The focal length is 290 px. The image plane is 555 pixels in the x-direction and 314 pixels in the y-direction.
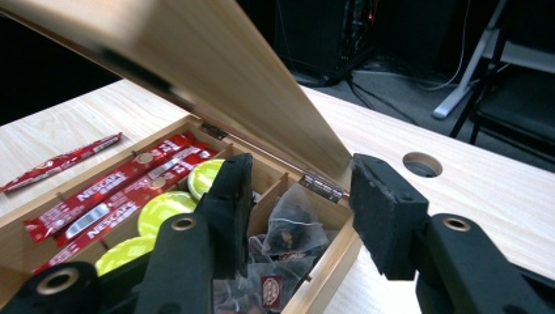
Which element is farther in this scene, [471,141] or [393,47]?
[393,47]

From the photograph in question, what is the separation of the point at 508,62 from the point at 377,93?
2.309 ft

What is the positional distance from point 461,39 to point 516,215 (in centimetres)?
180.2

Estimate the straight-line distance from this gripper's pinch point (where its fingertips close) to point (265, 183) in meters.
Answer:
0.172

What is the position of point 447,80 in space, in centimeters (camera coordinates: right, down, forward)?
(112.6, -50.6, 187.3)

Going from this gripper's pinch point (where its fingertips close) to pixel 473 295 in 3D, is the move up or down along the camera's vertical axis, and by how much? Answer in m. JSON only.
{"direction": "down", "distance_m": 0.016}

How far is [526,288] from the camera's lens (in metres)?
0.048

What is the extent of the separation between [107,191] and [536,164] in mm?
1709

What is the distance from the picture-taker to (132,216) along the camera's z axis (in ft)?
0.747

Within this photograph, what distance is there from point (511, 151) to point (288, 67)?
1.292 m

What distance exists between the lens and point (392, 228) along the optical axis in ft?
0.234

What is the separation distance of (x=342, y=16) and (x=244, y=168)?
5.499 ft

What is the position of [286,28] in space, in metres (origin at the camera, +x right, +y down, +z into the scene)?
(0.053, -0.764, 1.685)

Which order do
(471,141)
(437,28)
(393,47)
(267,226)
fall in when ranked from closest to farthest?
(267,226) → (471,141) → (437,28) → (393,47)

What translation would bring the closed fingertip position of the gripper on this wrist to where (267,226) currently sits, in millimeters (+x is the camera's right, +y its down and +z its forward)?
(-17, 55, 135)

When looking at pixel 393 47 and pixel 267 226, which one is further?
pixel 393 47

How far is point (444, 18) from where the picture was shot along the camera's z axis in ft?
4.720

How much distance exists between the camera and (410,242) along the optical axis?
0.072 m

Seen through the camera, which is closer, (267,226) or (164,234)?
(164,234)

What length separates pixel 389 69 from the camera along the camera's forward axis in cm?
204.3

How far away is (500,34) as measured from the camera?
78.9cm

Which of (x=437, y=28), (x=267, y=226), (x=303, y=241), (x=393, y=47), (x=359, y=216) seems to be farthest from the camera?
(x=393, y=47)

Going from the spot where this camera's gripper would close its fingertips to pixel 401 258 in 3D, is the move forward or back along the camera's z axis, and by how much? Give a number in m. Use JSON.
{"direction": "back", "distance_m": 0.039}

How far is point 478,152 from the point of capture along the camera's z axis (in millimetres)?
399

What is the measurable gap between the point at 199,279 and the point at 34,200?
26.7 cm

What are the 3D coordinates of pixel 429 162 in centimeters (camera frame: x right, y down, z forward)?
(21.1, 0.9, 39.2)

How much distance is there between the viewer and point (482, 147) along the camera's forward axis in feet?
4.536
